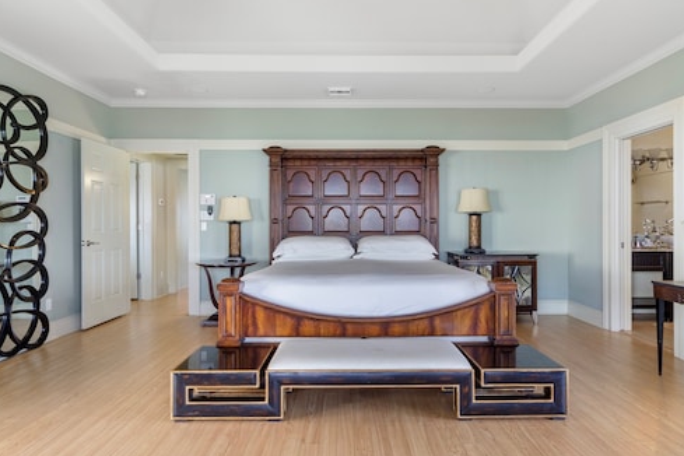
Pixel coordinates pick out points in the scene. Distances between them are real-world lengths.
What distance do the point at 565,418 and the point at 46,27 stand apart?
4.36 meters

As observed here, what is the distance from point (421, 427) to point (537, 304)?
3338mm

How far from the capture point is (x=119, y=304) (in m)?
5.18

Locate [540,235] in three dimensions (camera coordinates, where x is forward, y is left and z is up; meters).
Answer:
(5.27, -2.38, -0.09)

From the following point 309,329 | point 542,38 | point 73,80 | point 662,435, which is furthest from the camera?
point 73,80

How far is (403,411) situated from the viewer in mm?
2549

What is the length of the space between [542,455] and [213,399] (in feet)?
5.62

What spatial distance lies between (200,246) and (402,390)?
3282 millimetres

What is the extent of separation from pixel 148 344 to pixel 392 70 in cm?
338

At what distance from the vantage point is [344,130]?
17.1 feet

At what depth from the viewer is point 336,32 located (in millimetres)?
4161

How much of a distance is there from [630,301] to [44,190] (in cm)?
572

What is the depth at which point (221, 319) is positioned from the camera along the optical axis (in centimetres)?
293

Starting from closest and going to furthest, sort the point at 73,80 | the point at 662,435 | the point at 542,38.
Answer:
the point at 662,435
the point at 542,38
the point at 73,80

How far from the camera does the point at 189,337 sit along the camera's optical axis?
427 cm

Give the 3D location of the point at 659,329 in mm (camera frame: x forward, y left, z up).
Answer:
(3109, -2247, -716)

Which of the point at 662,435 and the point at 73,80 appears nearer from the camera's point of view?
the point at 662,435

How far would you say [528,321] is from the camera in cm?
490

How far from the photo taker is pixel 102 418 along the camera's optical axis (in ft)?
8.26

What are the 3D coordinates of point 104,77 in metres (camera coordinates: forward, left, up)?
(4.47, 2.37, 1.51)

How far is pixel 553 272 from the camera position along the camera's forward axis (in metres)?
5.26

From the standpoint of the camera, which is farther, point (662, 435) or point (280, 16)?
point (280, 16)

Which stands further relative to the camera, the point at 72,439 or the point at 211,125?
the point at 211,125
